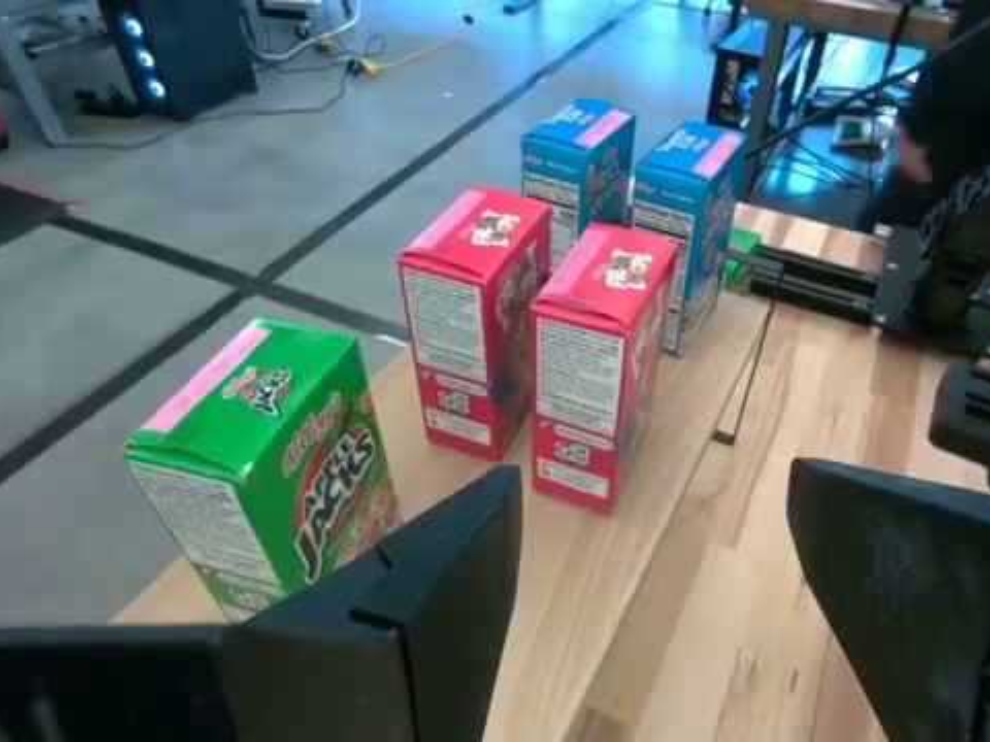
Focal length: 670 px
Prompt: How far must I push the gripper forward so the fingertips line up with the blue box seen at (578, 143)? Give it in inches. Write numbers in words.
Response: Twelve inches.

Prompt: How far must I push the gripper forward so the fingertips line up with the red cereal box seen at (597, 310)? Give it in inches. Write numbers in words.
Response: Six inches.

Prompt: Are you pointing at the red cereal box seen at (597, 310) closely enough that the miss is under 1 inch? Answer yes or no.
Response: Yes.

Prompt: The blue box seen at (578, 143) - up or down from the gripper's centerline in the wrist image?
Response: Up.

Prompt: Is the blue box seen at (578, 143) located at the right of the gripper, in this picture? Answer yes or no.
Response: No.

